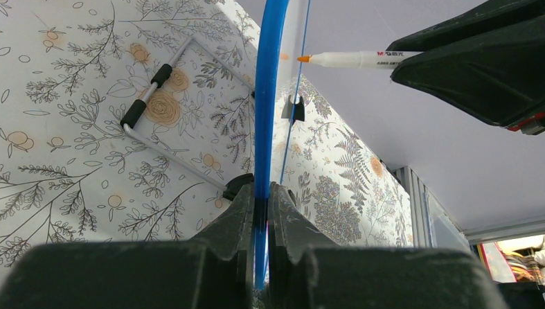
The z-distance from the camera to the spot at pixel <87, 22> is 246 millimetres.
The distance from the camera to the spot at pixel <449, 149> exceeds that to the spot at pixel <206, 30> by 272 millimetres.
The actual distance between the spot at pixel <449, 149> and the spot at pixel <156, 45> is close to 596 millimetres.
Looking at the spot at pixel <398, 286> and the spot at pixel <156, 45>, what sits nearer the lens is the spot at pixel <398, 286>.
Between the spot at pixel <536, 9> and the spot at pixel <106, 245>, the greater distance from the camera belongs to the spot at pixel <536, 9>.
